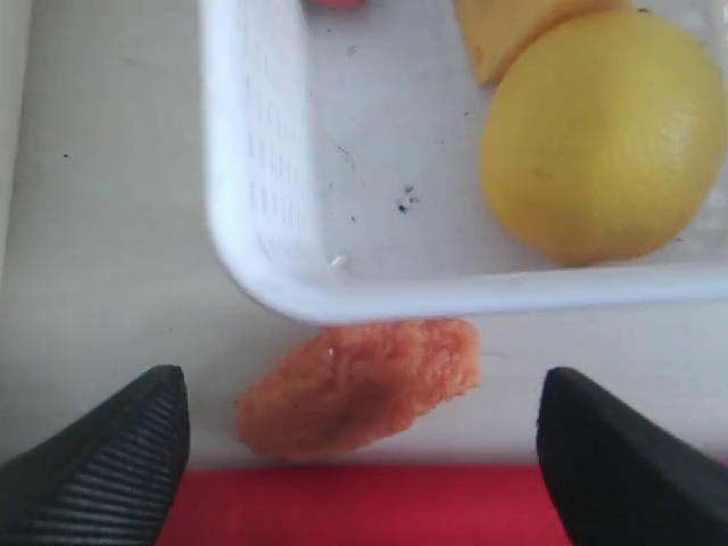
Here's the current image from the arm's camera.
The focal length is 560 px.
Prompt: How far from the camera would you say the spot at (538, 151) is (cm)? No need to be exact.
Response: 13 centimeters

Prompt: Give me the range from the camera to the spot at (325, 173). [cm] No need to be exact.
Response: 18 centimeters

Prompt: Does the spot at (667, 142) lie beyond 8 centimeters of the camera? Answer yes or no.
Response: yes

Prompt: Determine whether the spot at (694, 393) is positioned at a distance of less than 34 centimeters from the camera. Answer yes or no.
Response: yes

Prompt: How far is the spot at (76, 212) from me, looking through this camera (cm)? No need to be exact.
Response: 19 centimeters

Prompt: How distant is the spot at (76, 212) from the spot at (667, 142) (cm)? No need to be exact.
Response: 17 centimeters

